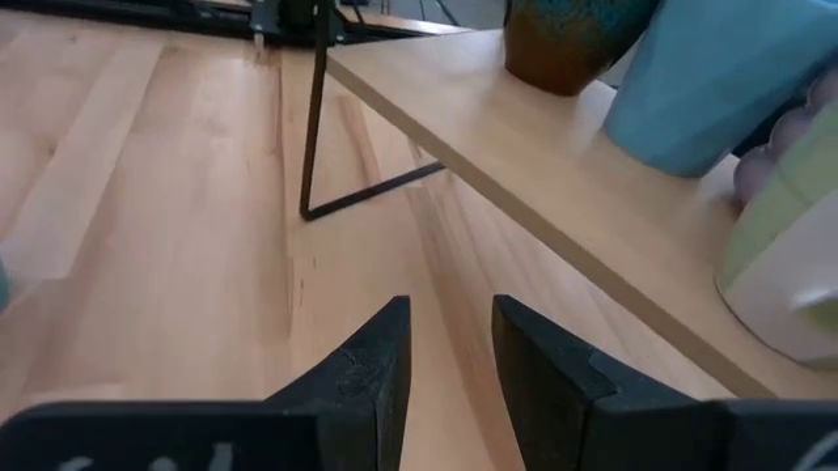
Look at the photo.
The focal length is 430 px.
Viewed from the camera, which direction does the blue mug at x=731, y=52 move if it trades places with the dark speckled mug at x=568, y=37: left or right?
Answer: left
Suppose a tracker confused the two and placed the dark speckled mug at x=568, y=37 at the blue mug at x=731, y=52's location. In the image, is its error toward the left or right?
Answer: right
